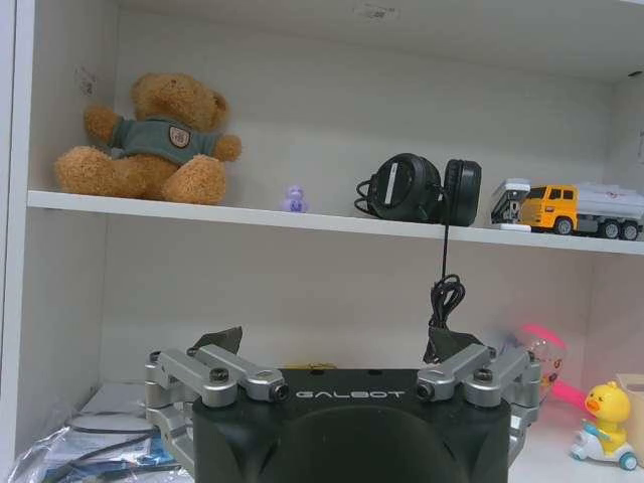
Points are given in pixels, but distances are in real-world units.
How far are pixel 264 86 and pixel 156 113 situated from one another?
20.5 centimetres

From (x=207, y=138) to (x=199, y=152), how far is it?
29mm

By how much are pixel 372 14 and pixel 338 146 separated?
21.9 centimetres

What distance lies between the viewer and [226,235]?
709 millimetres

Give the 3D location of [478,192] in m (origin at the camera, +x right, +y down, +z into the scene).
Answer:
(0.222, -0.071, 0.544)

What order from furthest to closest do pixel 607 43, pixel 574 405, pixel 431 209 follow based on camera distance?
pixel 574 405
pixel 607 43
pixel 431 209

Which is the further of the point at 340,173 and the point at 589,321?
the point at 589,321

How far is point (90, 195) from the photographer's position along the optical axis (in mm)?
465

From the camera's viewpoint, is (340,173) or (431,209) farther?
(340,173)

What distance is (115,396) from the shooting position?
644 mm

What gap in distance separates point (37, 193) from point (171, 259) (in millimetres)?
275

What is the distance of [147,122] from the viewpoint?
574 mm

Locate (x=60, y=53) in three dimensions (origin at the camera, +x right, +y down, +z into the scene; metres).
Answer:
(-0.322, -0.239, 0.489)

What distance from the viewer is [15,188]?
43.9 centimetres

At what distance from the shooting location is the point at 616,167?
782 millimetres

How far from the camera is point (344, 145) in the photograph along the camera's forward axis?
73.2 cm

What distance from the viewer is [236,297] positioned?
0.719 metres

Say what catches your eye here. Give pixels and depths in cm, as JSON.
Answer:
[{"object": "toy truck", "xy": [564, 210], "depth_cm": 65.4}]
